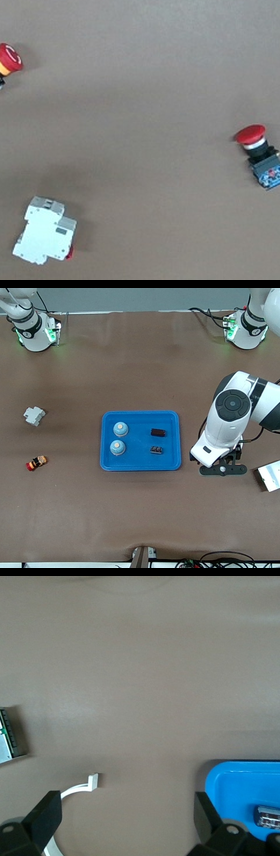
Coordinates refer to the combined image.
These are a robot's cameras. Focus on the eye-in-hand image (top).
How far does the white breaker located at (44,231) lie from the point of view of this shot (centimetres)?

57.6

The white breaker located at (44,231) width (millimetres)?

65

